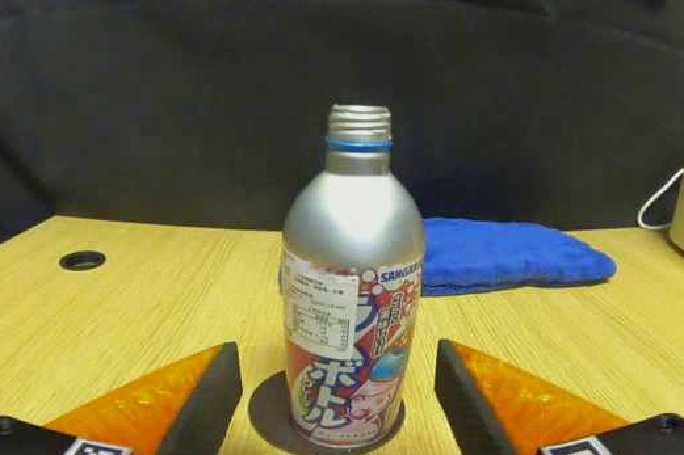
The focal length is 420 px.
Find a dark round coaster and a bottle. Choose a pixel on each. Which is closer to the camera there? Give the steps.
Dark round coaster: pixel (268, 401), depth ≈ 20.9 cm
Bottle: pixel (356, 222), depth ≈ 14.7 cm
Comparison: 14.7 < 20.9
Answer: bottle
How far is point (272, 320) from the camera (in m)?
0.31
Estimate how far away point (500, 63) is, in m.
0.46
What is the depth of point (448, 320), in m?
0.31
